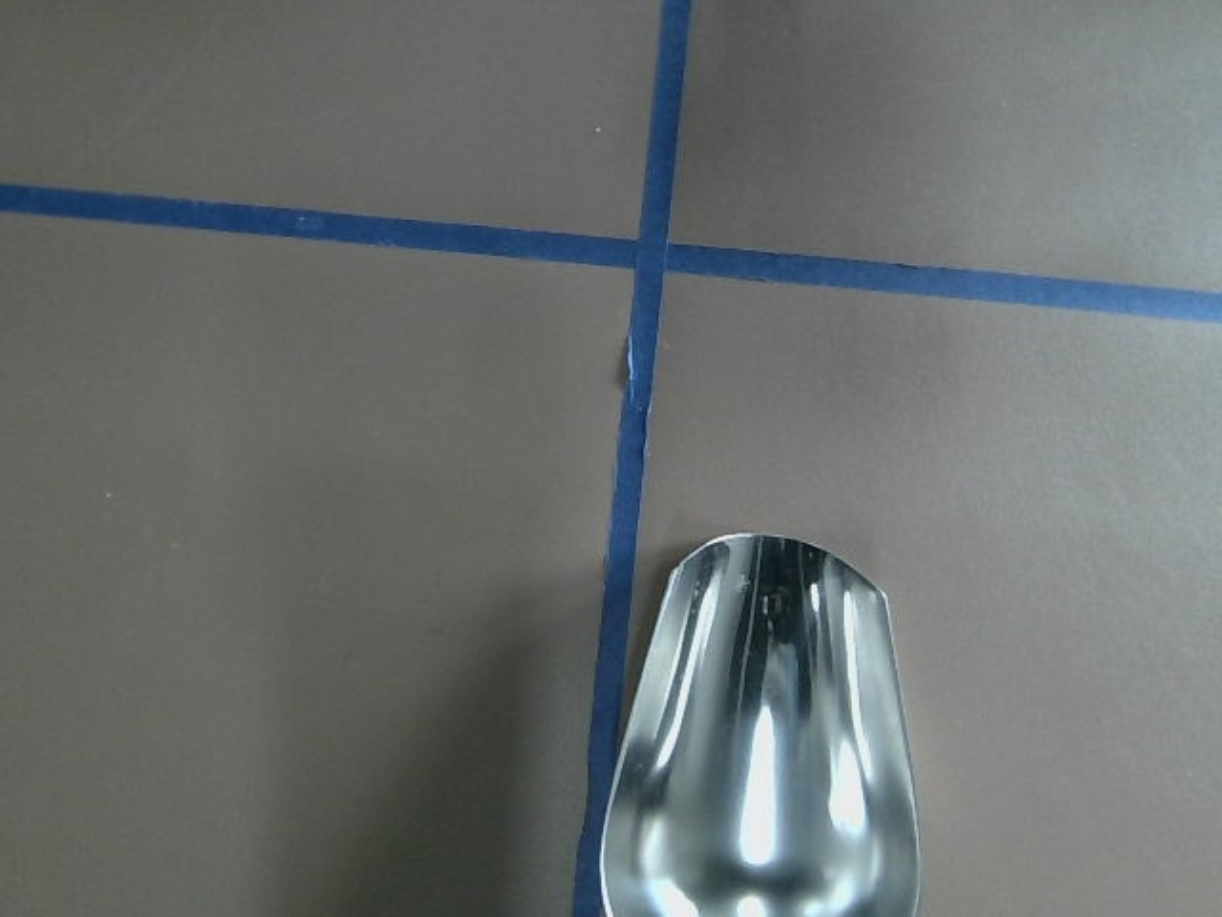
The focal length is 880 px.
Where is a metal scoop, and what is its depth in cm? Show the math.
Location: (753, 830)
Edge pixels: (627, 725), (904, 725)
Size in the image = 904 − 627 = 277 px
Real size ≈ 9.3 cm
Distance from the camera = focal length × real size / size in the image = 880 × 9.3 / 277 = 29.5 cm
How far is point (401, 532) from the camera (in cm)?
31.1
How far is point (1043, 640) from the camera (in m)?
0.31
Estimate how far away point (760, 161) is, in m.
0.30
